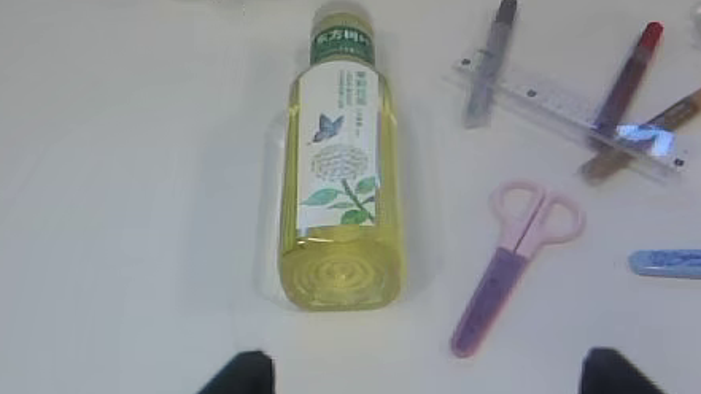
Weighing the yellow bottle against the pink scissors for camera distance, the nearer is the yellow bottle.
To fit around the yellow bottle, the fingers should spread 5.7 cm.
